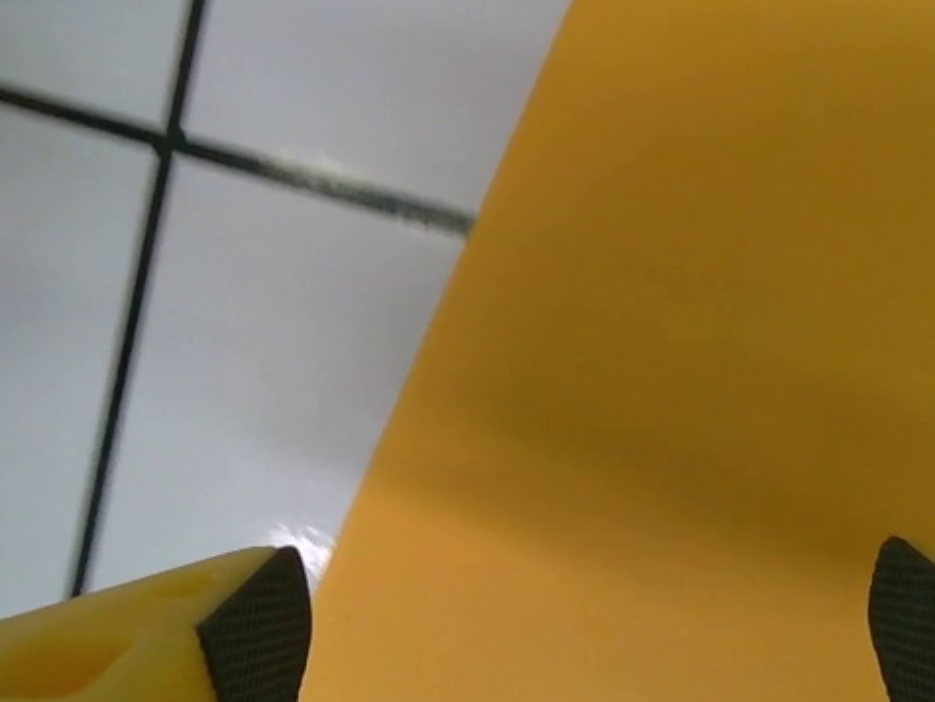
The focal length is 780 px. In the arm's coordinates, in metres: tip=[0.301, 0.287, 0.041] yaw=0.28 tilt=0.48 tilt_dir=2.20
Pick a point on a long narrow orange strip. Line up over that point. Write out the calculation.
Long narrow orange strip: pixel (837, 231)
Going straight down, the gripper lands at: (622, 509)
Gap right in the image ~ 0.033 m
Gap up in the image ~ 0.043 m
Image right, in the arm's axes = (cos(yaw), sin(yaw)) = (cos(0.28), sin(0.28)) = (0.961, 0.276)
Image up, in the arm's axes = (-sin(yaw), cos(yaw)) = (-0.276, 0.961)
Move = gap right * image right + gap up * image up = 0.033 * (0.961, 0.276) + 0.043 * (-0.276, 0.961) = (0.020, 0.050) m
Goal = tip + move = (0.301, 0.287) + (0.020, 0.050) = (0.321, 0.337) m
Distance to move = sqrt(0.020**2 + 0.050**2) = 0.054 m
Already lined up (within 0.02 m)? 0.054 >= 0.02, so no
